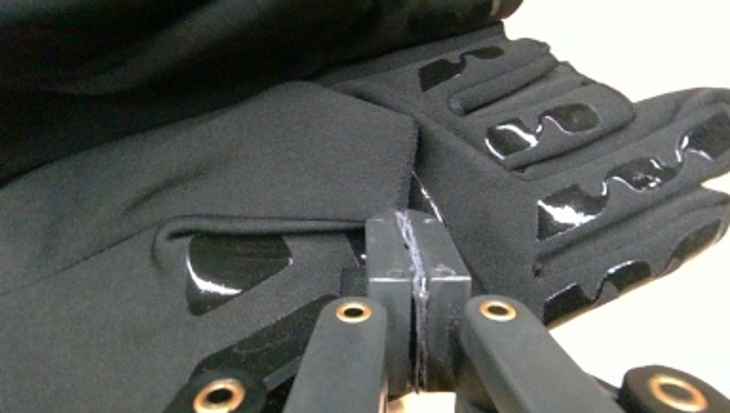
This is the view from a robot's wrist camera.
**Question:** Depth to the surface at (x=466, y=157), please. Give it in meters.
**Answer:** 0.133

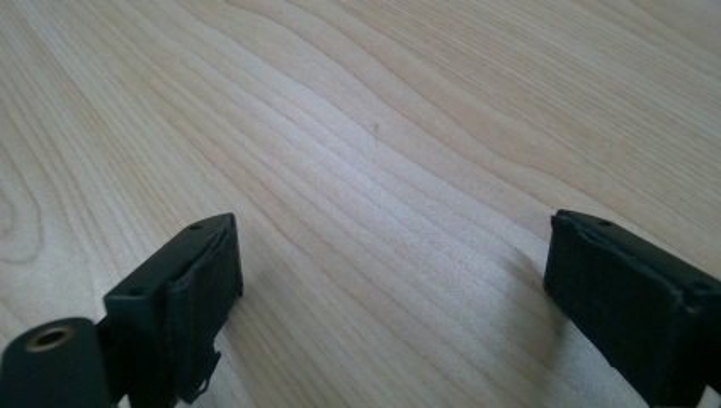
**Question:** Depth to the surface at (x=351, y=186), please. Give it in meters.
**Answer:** 0.117

